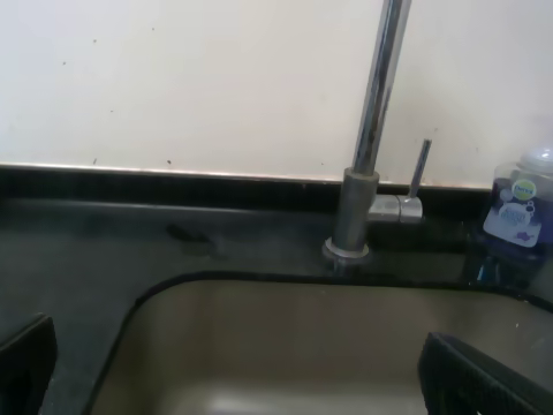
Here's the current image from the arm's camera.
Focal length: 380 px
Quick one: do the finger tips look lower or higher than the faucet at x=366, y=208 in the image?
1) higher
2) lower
2
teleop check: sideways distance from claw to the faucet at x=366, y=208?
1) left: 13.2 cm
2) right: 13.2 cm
2
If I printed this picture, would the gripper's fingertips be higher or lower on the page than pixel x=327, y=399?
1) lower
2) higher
2
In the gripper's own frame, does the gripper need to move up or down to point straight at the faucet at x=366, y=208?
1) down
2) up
1
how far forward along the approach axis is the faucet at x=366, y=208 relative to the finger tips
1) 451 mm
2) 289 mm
2
